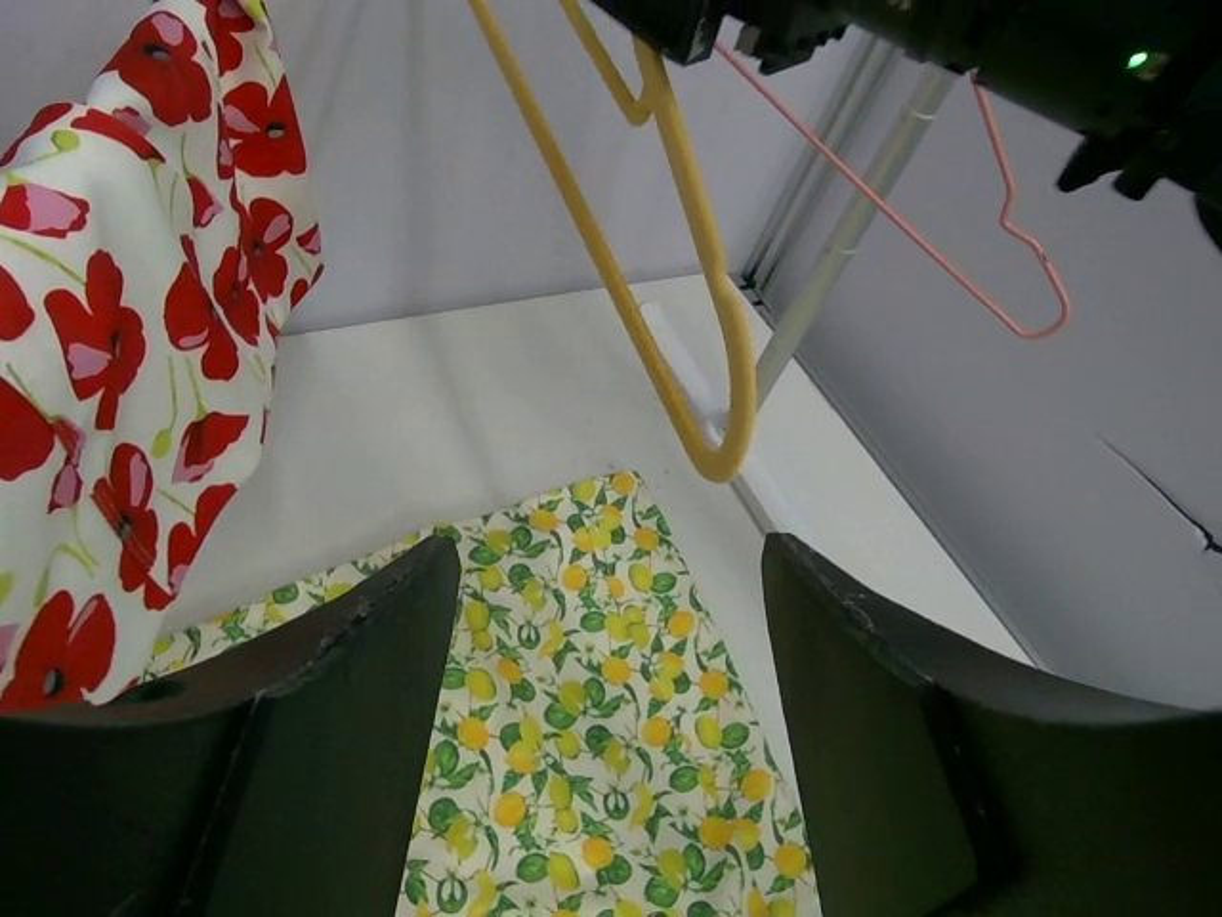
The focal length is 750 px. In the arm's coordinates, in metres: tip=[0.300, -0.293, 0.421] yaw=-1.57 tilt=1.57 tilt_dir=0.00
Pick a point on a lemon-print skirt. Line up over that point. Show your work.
Lemon-print skirt: pixel (604, 782)
Spot straight below the gripper: (426, 896)
Gap right in the image ≈ 0.111 m
Gap up in the image ≈ 0.075 m
Image right, in the arm's axes = (cos(yaw), sin(yaw)) = (cos(-1.57), sin(-1.57)) = (0.001, -1.000)
Image up, in the arm's axes = (-sin(yaw), cos(yaw)) = (1.000, 0.001)
Move = gap right · image right + gap up · image up = 0.111 · (0.001, -1.000) + 0.075 · (1.000, 0.001) = (0.075, -0.111) m
Target = tip + move = (0.300, -0.293) + (0.075, -0.111) = (0.375, -0.404) m
Distance to move = √(0.075² + (-0.111)²) = 0.134 m
Lined up to begin with (within 0.02 m)? 0.134 ≥ 0.02, so no
